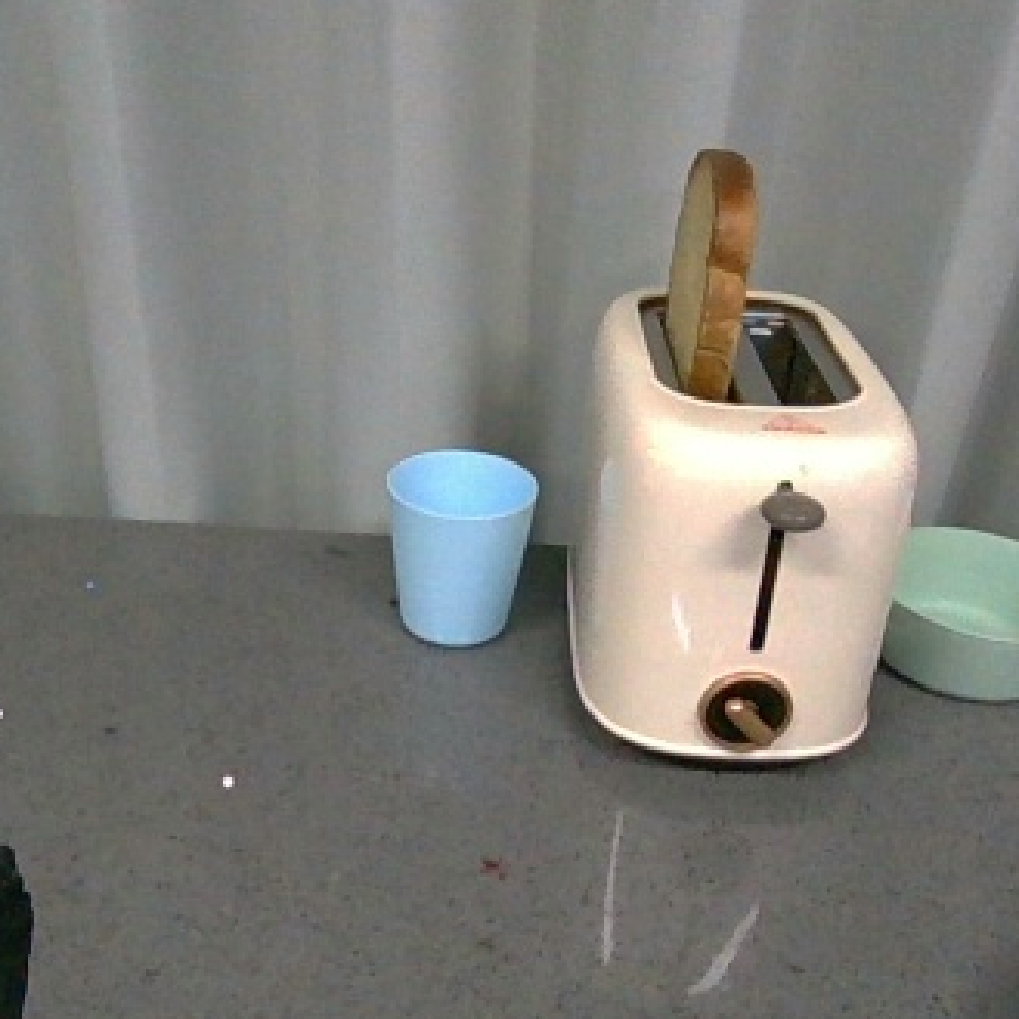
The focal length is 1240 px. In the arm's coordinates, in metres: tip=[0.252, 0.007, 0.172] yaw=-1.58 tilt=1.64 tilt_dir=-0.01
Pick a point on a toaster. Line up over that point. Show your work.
Toaster: pixel (744, 524)
Spot straight below the gripper: below the picture
Offset right in the picture ~ 0.124 m
Offset up in the picture ~ 0.388 m
Picture right, in the arm's axes = (cos(yaw), sin(yaw)) = (cos(-1.58), sin(-1.58)) = (-0.009, -1.000)
Picture up, in the arm's axes = (-sin(yaw), cos(yaw)) = (1.000, -0.009)
Move = offset right * picture right + offset up * picture up = 0.124 * (-0.009, -1.000) + 0.388 * (1.000, -0.009) = (0.387, -0.127) m
New position = tip + move = (0.252, 0.007) + (0.387, -0.127) = (0.639, -0.120) m
Distance to move = sqrt(0.387**2 + (-0.127)**2) = 0.407 m
Lined up before the move (within 0.02 m)? 0.407 >= 0.02, so no
